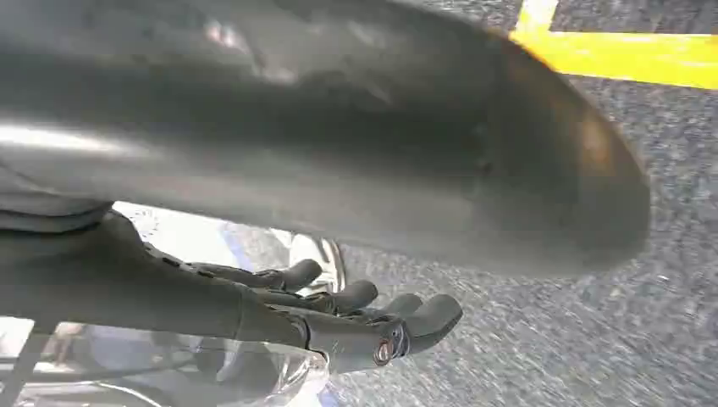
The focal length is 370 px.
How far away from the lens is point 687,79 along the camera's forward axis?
34.9 cm

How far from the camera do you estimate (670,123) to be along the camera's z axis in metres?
0.358

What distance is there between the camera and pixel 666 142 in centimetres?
36.0

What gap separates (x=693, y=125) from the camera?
344 millimetres

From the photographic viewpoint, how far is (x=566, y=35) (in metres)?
0.433

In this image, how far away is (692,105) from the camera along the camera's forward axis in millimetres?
345

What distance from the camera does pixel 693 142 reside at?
1.130ft
